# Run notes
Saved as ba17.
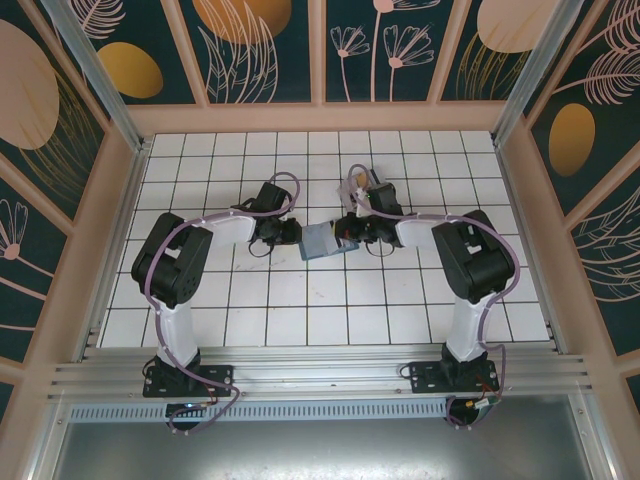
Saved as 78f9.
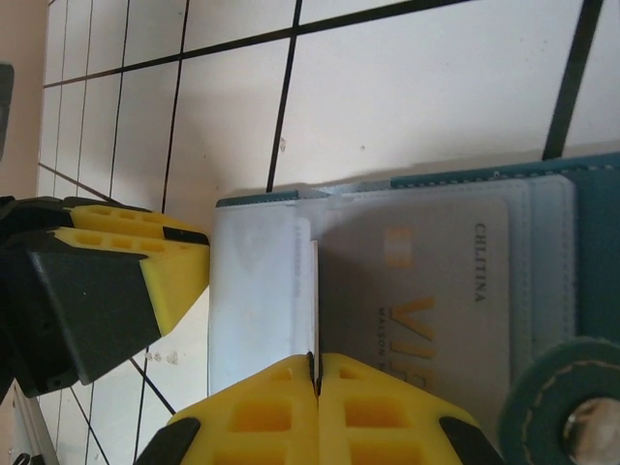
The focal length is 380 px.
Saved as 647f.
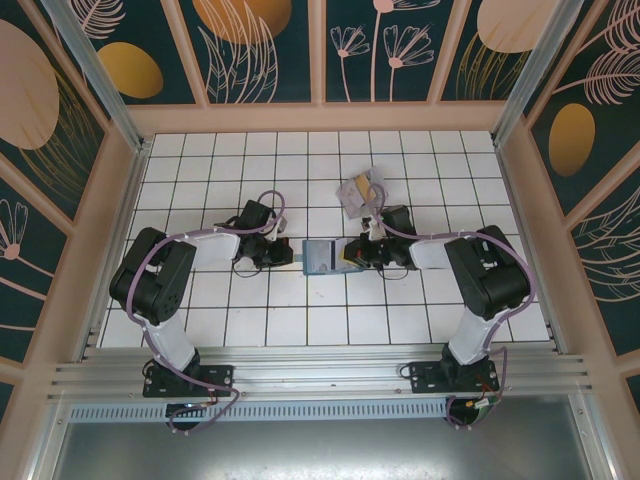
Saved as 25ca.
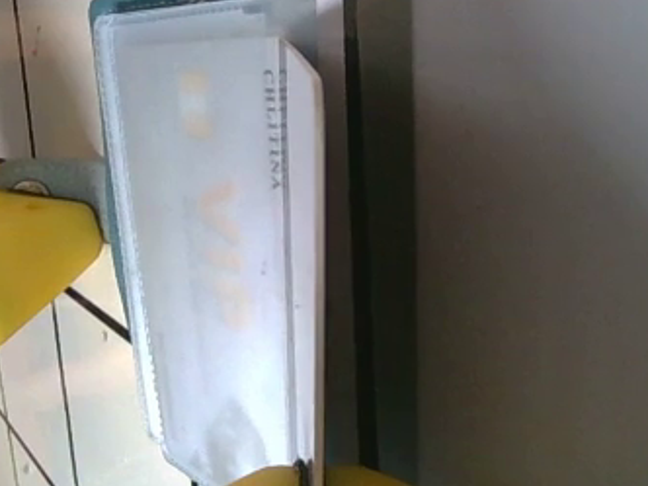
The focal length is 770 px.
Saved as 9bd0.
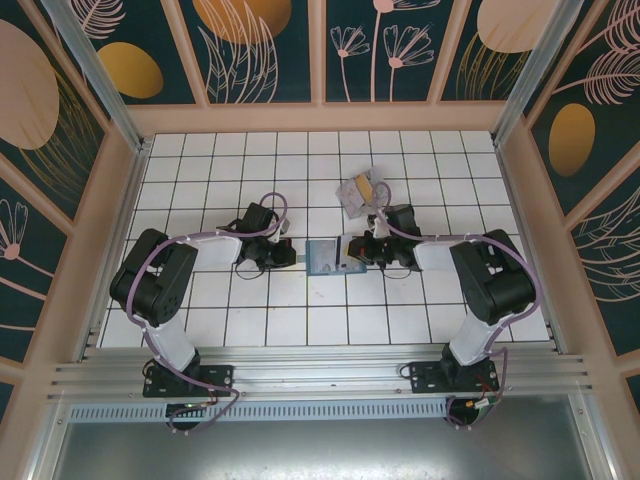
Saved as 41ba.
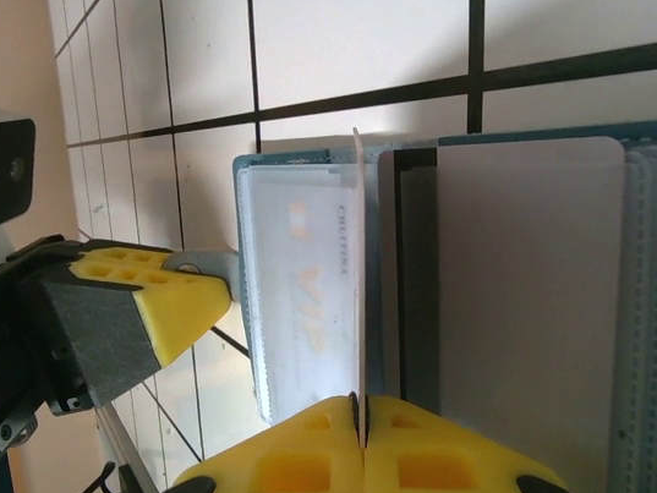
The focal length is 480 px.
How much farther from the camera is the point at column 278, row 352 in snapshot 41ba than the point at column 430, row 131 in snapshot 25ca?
6.3 cm
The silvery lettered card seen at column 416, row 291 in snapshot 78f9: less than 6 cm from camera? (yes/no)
No
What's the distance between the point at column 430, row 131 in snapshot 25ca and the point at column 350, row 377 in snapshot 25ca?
4.0 cm
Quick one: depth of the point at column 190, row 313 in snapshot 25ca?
15.0 cm
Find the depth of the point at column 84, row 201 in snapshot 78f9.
18.5 cm
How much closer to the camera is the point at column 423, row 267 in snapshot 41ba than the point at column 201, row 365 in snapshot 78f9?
8.6 cm
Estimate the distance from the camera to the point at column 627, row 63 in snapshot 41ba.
7.3 cm
